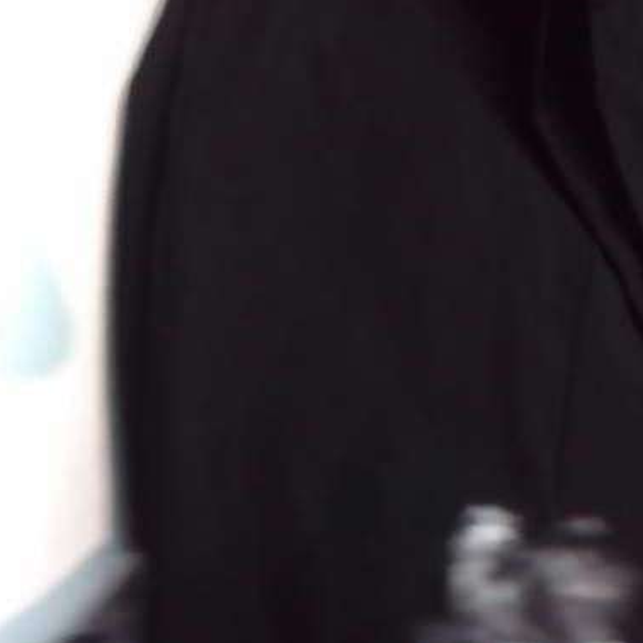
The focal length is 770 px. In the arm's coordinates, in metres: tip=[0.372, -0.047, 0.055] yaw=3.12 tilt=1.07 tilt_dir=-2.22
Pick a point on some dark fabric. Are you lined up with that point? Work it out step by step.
Dark fabric: at (485, 184)
Going straight down, the gripper lands at: (158, 581)
Error right in the picture ≈ 0.078 m
Error up in the picture ≈ 0.089 m
Picture right, in the arm's axes = (cos(yaw), sin(yaw)) = (cos(3.12), sin(3.12)) = (-1.000, 0.022)
Picture up, in the arm's axes = (-sin(yaw), cos(yaw)) = (-0.022, -1.000)
Move = error right × picture right + error up × picture up = 0.078 × (-1.000, 0.022) + 0.089 × (-0.022, -1.000) = (-0.080, -0.087) m
Goal = tip + move = (0.372, -0.047) + (-0.080, -0.087) = (0.292, -0.134) m
Distance to move = √((-0.080)² + (-0.087)²) = 0.118 m
Lined up (within 0.02 m)? 0.118 ≥ 0.02, so no
